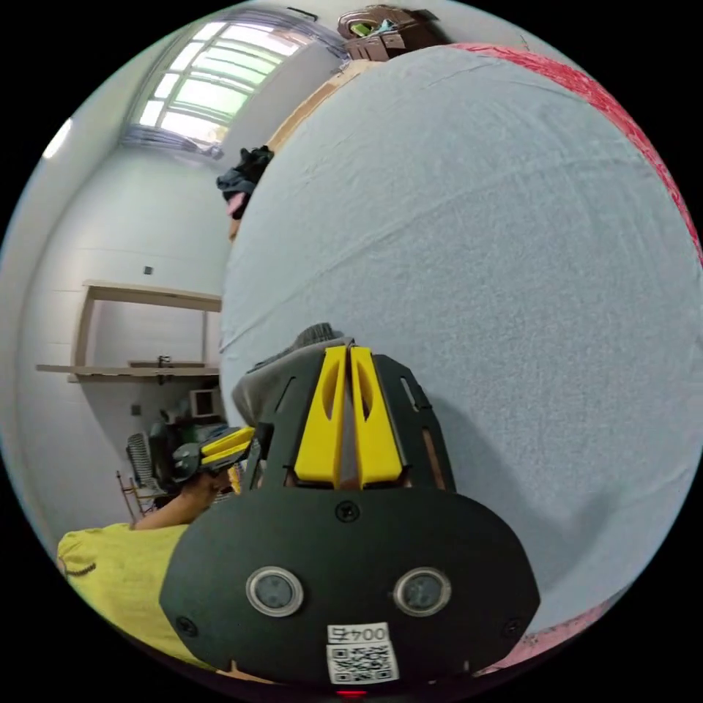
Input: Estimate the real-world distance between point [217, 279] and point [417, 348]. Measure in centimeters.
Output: Best guess: 245.8cm.
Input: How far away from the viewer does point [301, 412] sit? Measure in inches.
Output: About 3.1in.
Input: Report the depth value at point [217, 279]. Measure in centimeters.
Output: I'd say 187.6cm.
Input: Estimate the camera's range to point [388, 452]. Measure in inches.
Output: Estimated at 2.6in.
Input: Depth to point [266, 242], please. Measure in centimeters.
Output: Looks like 35.8cm.
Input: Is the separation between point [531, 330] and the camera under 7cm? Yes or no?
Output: No.
